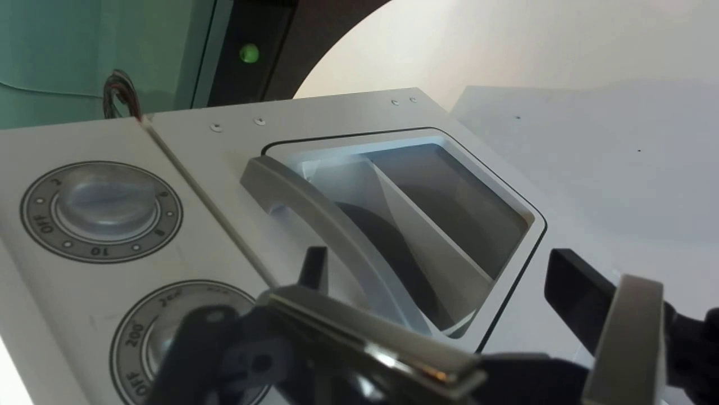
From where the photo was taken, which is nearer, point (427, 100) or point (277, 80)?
point (427, 100)

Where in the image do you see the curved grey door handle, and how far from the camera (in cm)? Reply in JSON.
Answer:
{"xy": [342, 231], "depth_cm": 18.5}

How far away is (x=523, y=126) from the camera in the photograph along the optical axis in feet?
1.460

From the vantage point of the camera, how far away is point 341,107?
1.123 feet

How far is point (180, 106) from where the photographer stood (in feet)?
5.157

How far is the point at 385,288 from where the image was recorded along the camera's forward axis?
0.582 ft

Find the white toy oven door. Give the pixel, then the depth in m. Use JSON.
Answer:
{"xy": [492, 306], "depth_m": 0.240}

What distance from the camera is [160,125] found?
0.230 metres

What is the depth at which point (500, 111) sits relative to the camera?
0.457 meters

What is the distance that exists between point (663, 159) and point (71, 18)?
1968 millimetres

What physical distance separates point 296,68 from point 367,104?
1447mm

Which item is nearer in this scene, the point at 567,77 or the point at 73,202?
the point at 73,202

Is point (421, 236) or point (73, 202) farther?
point (421, 236)

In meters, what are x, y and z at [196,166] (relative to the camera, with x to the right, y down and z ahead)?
(-0.087, -0.020, 0.219)

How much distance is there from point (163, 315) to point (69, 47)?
78.05 inches

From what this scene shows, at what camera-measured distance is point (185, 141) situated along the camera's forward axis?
0.750 feet

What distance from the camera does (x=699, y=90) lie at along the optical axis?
1.137ft

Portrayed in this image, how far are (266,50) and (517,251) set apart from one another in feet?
5.423

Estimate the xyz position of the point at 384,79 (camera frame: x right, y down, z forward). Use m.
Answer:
(0.031, -0.164, 0.541)
